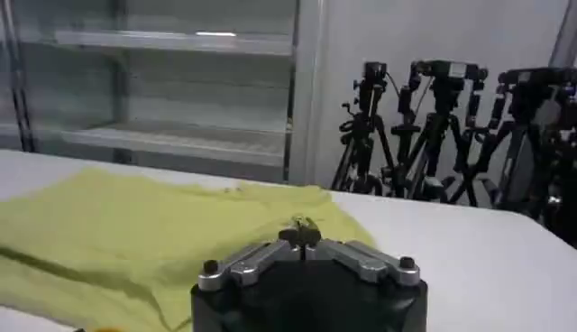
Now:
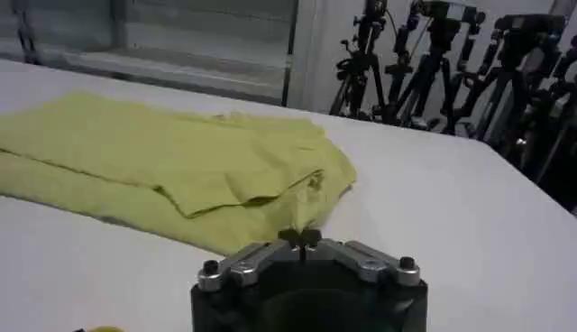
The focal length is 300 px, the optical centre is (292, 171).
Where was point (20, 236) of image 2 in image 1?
out of view
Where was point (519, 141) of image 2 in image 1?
[551, 199]
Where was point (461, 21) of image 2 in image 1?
[464, 78]
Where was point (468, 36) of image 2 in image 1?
[473, 92]
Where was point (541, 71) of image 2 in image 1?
[559, 123]
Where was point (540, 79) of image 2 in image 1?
[559, 132]
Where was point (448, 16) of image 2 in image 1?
[450, 74]
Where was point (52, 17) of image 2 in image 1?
[54, 98]
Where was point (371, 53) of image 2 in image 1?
[375, 115]
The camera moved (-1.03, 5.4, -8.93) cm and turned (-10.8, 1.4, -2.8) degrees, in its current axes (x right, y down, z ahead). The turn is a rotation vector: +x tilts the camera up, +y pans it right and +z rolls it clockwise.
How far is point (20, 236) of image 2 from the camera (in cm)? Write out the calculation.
In image 1: out of view, so can't triangulate
Depth ≈ 24.2 cm
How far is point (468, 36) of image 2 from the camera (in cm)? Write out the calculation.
In image 1: (473, 92)
Lens distortion: small
With the camera's turn undone = (473, 92) rotated by (10.8, -1.4, 2.8) degrees = (480, 39)
Parallax in x = 480 − 468 = 12 px
Pixels from centre = 480 − 292 = 188 px
Depth = (focal length × move right − pixels from centre × move ahead) ÷ parallax = (300 × (-1.03) − 188 × (-8.93)) ÷ 12 = (-309 − (-1678.84)) ÷ 12 = 1369.84 ÷ 12 = 114.2 cm
